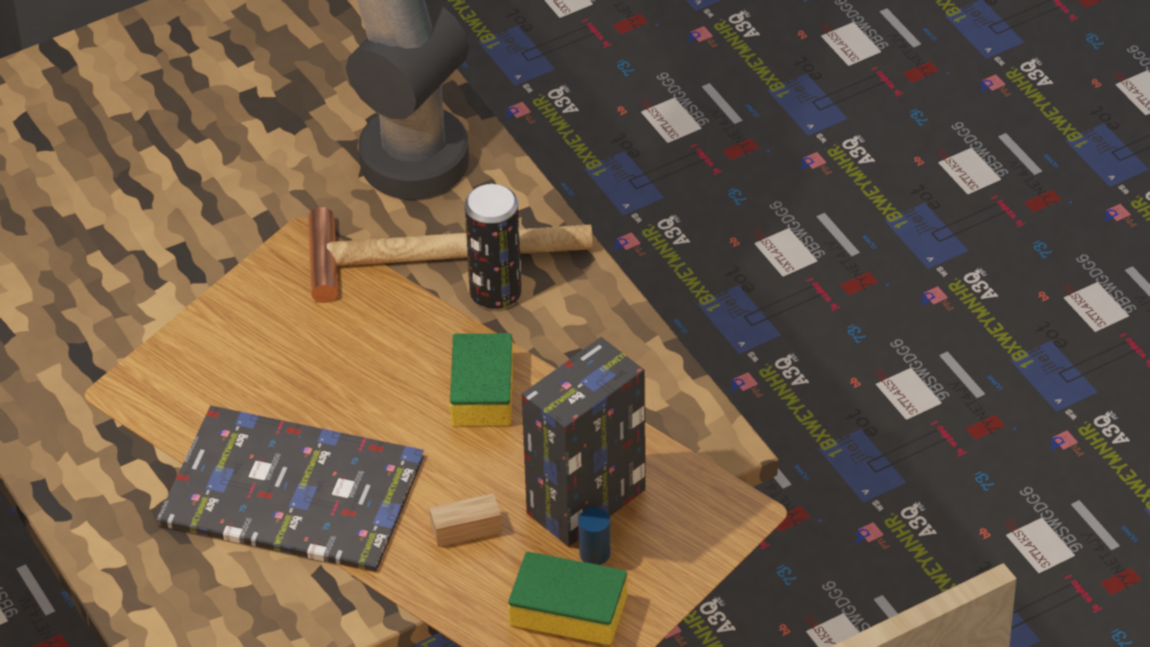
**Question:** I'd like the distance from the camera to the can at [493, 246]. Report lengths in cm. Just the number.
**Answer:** 382

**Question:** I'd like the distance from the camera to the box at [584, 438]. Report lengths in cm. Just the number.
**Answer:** 359

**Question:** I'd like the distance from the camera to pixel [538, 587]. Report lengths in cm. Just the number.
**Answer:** 360

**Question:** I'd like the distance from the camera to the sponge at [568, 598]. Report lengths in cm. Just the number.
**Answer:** 360

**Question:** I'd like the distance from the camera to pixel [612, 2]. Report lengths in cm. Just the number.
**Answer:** 509

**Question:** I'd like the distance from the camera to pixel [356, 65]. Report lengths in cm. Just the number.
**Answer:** 391

